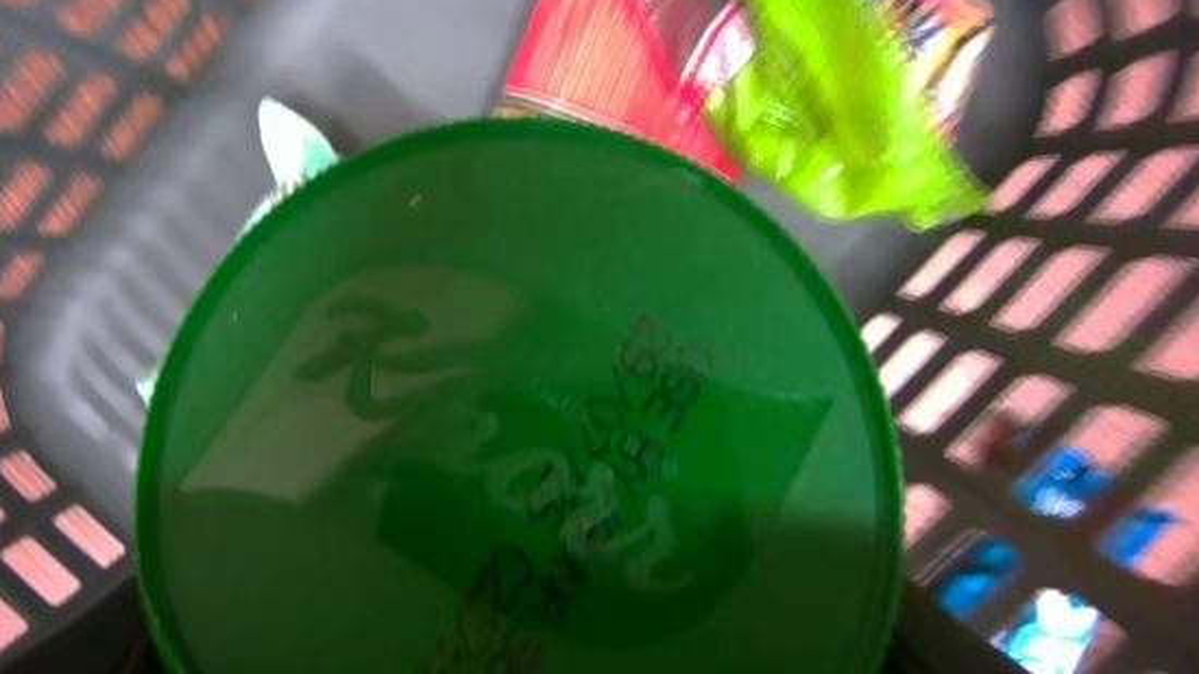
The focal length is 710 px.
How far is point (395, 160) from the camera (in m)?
0.07
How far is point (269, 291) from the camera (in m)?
0.07
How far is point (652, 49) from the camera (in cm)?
20.8
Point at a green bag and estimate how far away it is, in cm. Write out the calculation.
Position in the image: (818, 114)
Edges: (733, 151), (902, 55)
Size in the image = √((902 − 733)² + (151 − 55)²) = 194 px
Actual size ≈ 4.9 cm
Depth = focal length × actual size / size in the image = 710 × 4.9 / 194 = 17.9 cm
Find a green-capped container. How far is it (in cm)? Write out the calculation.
Position in the image: (522, 454)
Edges: (155, 398), (881, 398)
Size in the image = 881 − 155 = 726 px
Actual size ≈ 6.5 cm
Depth = focal length × actual size / size in the image = 710 × 6.5 / 726 = 6.4 cm
